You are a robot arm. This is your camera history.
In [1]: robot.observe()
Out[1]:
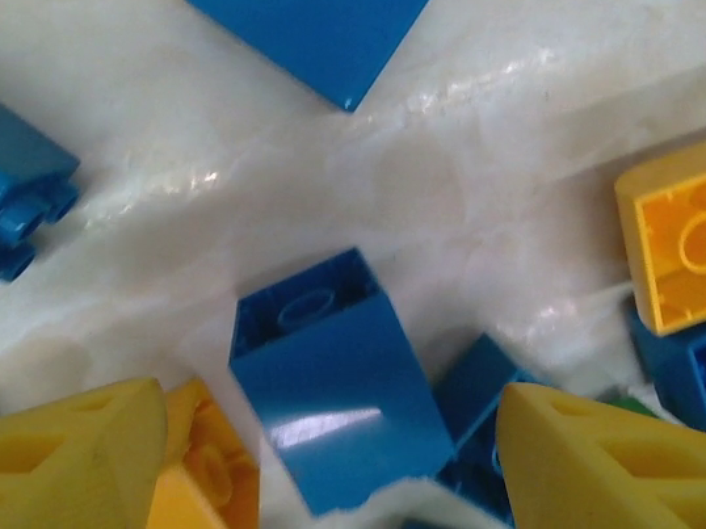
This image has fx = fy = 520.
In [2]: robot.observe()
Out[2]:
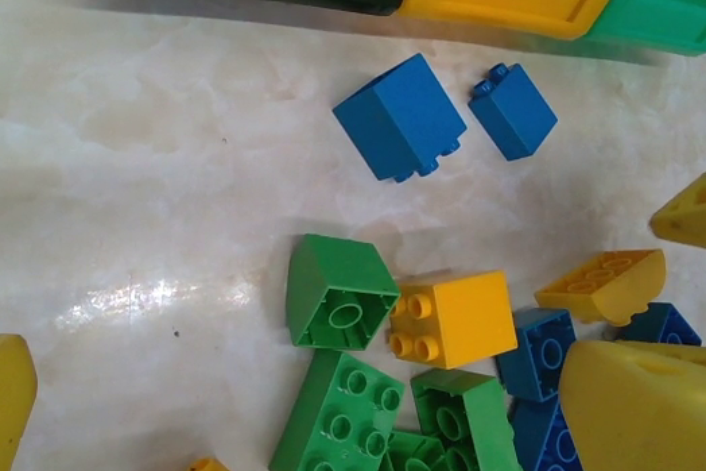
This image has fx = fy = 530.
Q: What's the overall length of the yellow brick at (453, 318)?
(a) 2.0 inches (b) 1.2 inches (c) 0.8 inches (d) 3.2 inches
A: a
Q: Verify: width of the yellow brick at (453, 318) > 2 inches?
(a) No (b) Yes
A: a
